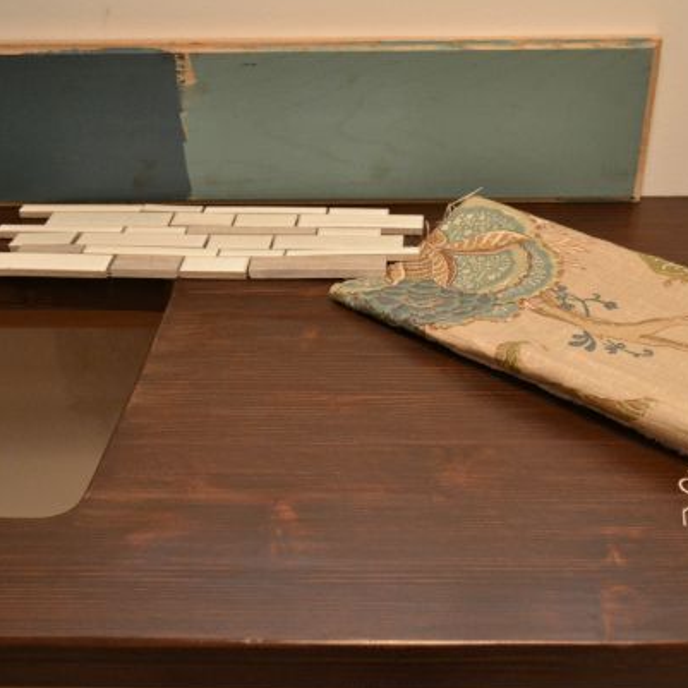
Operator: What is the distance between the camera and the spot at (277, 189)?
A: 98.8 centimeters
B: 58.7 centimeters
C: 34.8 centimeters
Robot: A
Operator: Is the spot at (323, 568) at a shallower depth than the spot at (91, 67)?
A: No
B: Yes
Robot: B
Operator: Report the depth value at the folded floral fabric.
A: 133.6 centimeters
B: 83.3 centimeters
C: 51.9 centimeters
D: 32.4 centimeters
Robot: B
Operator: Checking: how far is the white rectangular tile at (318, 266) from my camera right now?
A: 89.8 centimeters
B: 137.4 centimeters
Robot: A
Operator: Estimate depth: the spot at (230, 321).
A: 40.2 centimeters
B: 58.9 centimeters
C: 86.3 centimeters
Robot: C
